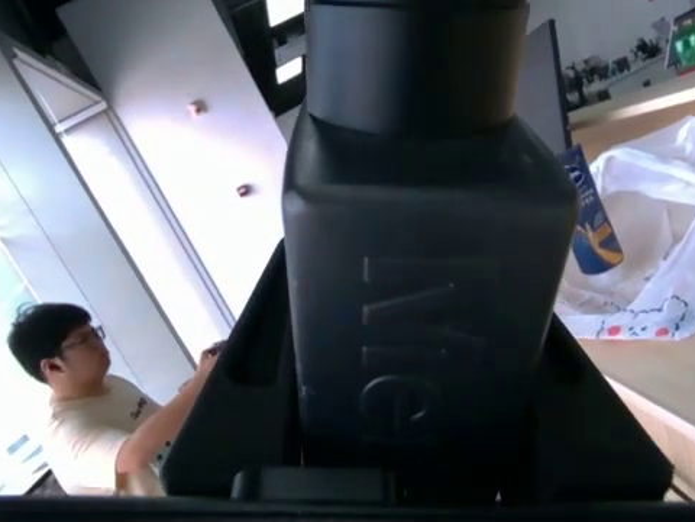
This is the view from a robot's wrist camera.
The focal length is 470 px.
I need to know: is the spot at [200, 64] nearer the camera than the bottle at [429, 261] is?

No.

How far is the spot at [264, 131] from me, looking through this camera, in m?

3.389

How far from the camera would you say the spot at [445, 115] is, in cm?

6.2

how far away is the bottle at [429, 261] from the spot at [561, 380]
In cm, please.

4.0

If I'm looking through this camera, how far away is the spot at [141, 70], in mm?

3230

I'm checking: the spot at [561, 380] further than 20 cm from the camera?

No.

